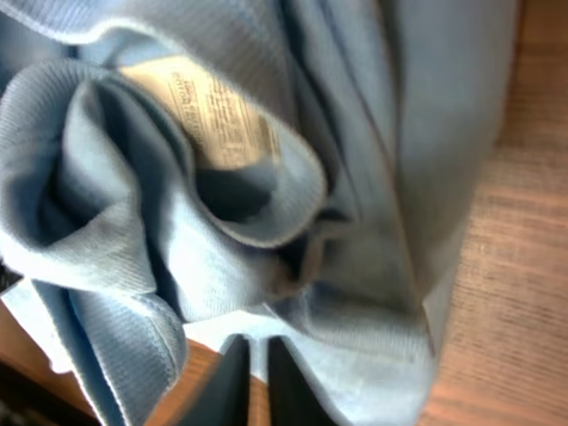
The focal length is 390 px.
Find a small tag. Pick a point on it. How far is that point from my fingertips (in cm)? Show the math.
Where the fingertips would meet: pixel (256, 355), depth ≈ 9.5 cm
Small tag: pixel (229, 131), depth ≈ 8.7 cm
Forward = object depth - fingertip depth = 8.7 - 9.5 = -0.8 cm
Right of the fingertips ≈ -0.6 cm
Down from the fingertips ≈ -5.3 cm
Total distance = sqrt(forward^2 + right^2 + down^2) = sqrt((-0.8)^2 + (-0.6)^2 + (-5.3)^2) = 5.4 cm
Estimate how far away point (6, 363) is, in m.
0.40
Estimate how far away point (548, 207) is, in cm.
9.6
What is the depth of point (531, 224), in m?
0.10
